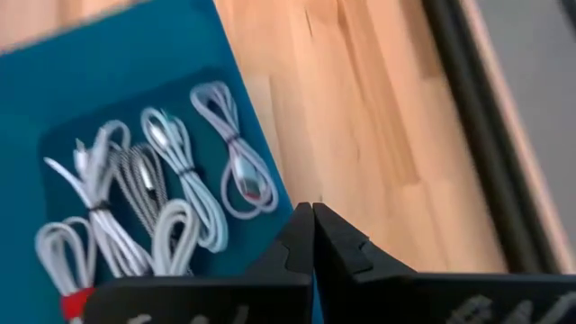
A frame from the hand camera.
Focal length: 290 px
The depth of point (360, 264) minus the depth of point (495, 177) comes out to -131 millimeters.
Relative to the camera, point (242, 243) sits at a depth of 198 millimeters.
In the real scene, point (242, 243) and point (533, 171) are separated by 198 millimeters, point to point.
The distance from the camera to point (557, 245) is 176 millimeters.
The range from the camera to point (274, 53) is 241 millimeters.
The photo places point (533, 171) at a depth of 189 millimeters.
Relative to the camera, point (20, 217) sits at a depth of 202 millimeters.
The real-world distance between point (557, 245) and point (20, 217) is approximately 354 millimeters.
